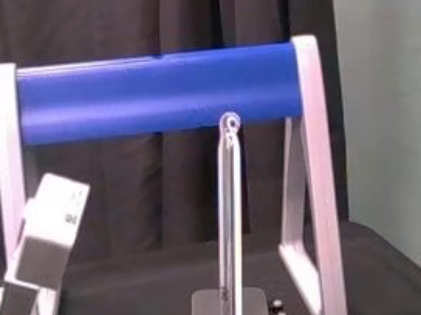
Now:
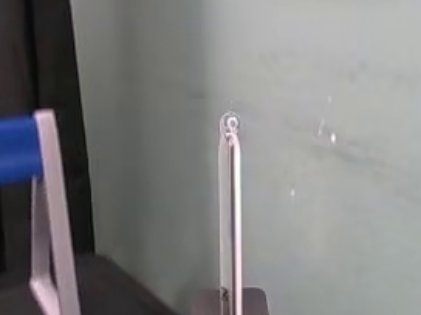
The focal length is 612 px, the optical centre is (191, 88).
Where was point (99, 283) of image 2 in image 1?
[363, 257]
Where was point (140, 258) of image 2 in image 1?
[396, 233]
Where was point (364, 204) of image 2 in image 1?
out of view
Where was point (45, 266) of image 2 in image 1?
[298, 230]
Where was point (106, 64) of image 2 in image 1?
[360, 8]
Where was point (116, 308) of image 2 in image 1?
[388, 290]
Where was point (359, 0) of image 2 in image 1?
out of view
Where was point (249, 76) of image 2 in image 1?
out of view
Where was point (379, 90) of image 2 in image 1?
out of view
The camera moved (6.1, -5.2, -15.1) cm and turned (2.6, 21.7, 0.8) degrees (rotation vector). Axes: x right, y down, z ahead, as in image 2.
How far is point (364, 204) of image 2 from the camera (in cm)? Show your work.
Same point in image 1: out of view, so can't triangulate
Depth by eye ≈ 86.2 cm
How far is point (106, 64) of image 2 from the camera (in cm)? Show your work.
Same point in image 1: (360, 8)
Lens distortion: small
Corrected for the turn = (360, 8) rotated by (-2.6, -21.7, -0.8) degrees = (123, 38)
Shift in y = 38 - 64 = -26 px
Pixels from centre = 38 - 88 = -50 px
Depth = (focal length × move down - pixels from centre × move ahead) / shift = (612 × (-5.2) - (-50) × (-15.1)) / (-26) = (-3182.4 - 755) / (-26) = -3937.4 / (-26) = 151.4 cm
